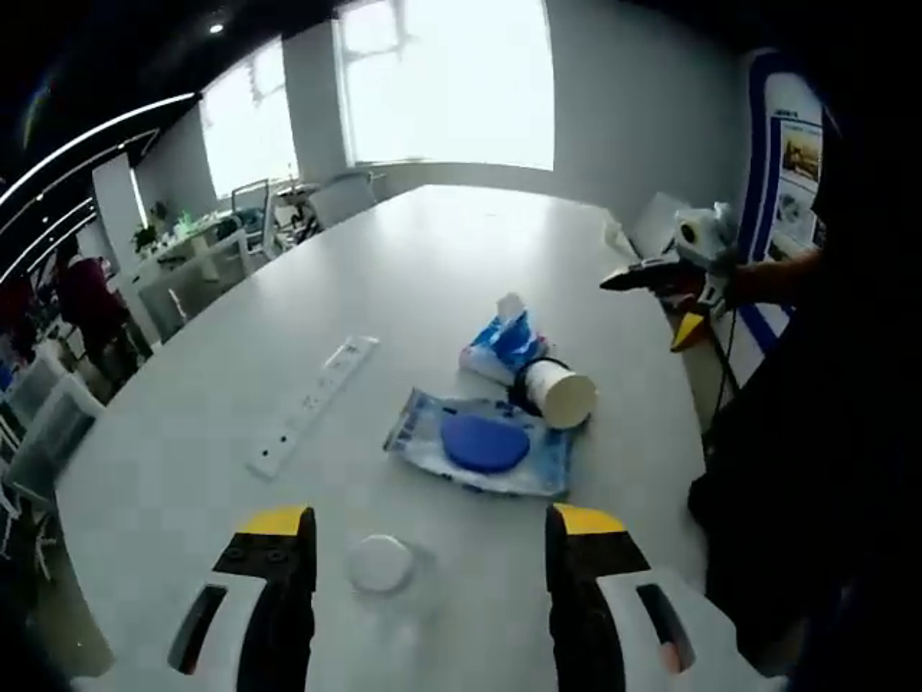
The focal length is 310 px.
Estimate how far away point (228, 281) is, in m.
0.881
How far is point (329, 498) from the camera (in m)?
0.340
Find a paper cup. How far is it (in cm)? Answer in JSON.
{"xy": [559, 392], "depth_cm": 34.5}
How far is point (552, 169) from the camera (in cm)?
182.9
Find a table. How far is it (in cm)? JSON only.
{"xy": [188, 433], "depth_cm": 41.3}
